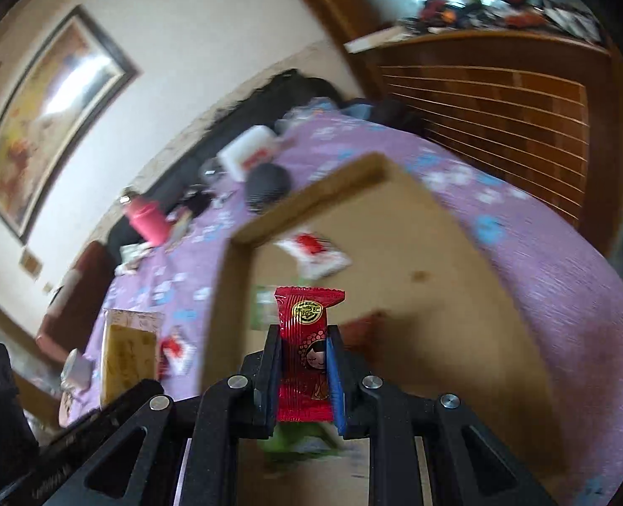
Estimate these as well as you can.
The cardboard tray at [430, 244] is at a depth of 7.5 inches.
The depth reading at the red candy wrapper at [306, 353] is 4.3 inches.
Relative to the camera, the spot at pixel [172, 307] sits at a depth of 13.4 inches.
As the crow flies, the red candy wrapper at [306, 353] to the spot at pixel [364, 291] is 3.8 inches.
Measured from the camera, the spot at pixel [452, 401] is 2.5 inches away.
